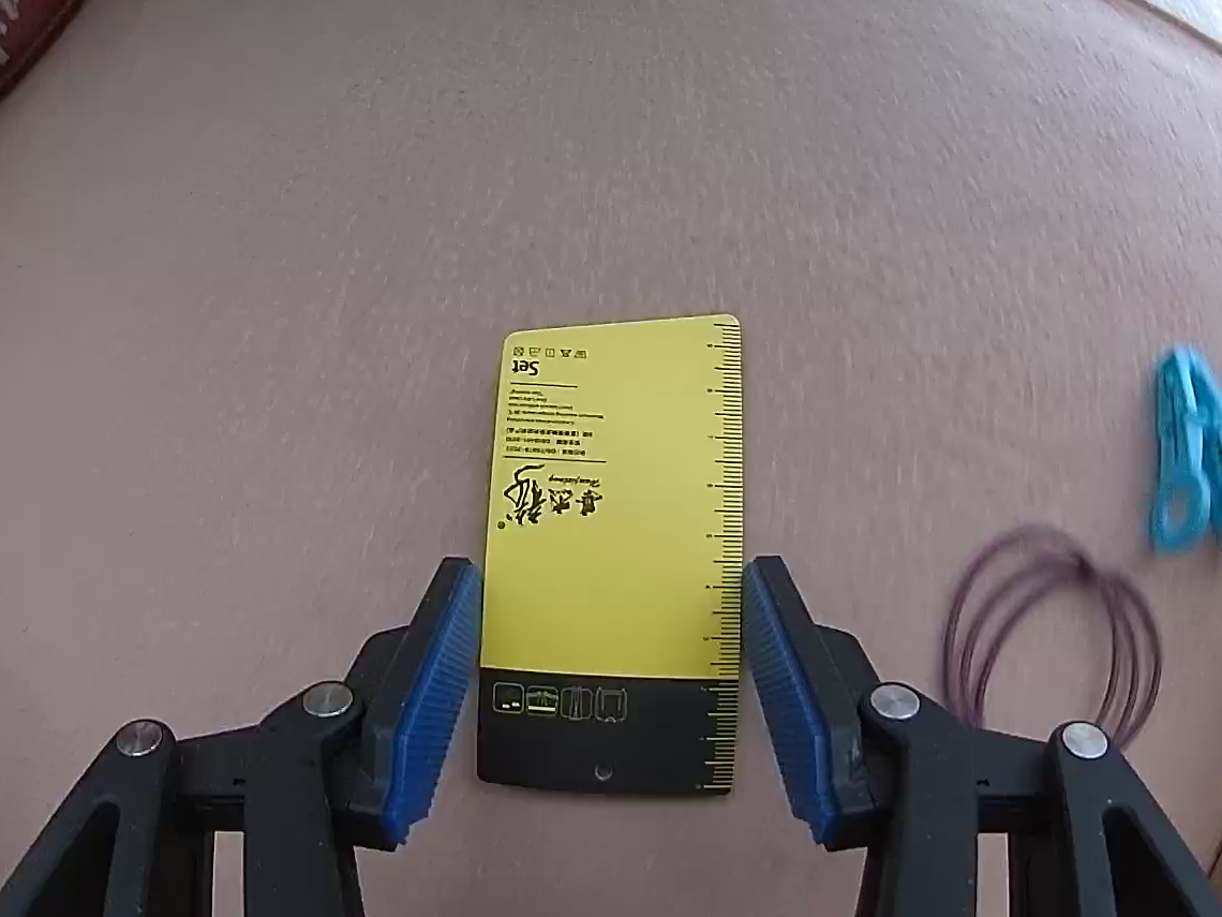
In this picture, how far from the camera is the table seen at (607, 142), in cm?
Depth: 15.9 cm.
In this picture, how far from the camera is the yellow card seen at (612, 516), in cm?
Depth: 11.9 cm.
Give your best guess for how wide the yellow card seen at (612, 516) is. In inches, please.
That'd be about 1.9 in.
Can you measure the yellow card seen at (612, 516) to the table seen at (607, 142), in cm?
roughly 9.5 cm
